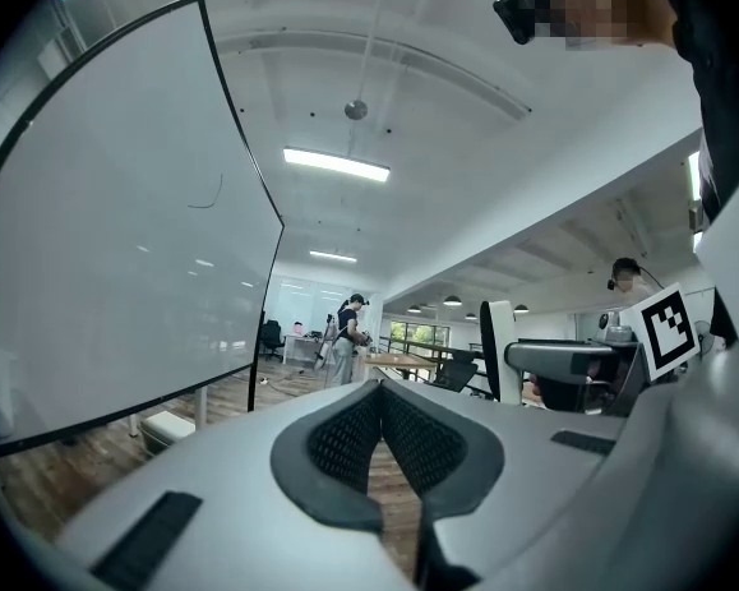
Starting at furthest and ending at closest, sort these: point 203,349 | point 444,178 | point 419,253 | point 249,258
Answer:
point 419,253 → point 444,178 → point 249,258 → point 203,349

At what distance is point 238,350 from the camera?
0.848 metres

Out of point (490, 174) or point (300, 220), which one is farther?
point (300, 220)

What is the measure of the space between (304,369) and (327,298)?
2195mm

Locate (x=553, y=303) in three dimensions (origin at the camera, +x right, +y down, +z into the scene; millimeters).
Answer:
(5700, 285, 4602)

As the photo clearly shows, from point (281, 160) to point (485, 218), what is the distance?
3.316 metres

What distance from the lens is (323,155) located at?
1.738 m

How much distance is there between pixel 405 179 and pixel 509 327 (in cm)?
344.2

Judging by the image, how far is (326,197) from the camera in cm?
371.7

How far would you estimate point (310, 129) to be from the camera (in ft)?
6.934

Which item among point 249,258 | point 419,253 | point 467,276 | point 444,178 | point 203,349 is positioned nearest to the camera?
point 203,349

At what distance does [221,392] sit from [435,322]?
19.814ft

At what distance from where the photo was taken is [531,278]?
207.76 inches

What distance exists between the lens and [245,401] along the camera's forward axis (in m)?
2.134

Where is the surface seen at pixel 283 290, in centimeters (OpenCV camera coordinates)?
(-250.6, -14.0, 538.1)

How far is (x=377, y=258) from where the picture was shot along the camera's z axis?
611.5 cm

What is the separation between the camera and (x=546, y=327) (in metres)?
4.745

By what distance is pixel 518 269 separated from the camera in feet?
16.048

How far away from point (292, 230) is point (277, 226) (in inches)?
191.55

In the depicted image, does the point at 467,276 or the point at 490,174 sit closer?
the point at 490,174

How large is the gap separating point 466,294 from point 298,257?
5664 mm

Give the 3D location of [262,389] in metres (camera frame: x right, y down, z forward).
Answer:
(-1.654, 1.468, 2.606)

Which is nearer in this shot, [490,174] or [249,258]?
[249,258]
